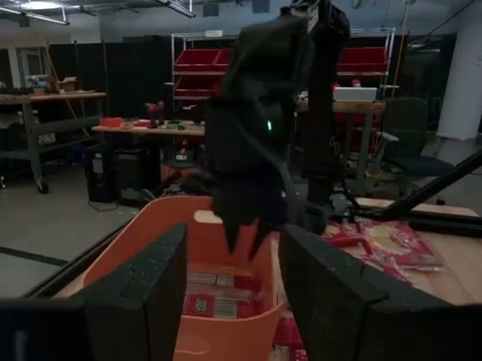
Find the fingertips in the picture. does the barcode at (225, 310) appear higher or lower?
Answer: lower
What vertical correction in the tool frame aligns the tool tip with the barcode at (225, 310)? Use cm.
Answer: down: 24.1 centimeters
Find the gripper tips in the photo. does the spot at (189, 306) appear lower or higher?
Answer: lower
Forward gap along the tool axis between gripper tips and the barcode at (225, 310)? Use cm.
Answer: around 24.0 centimeters
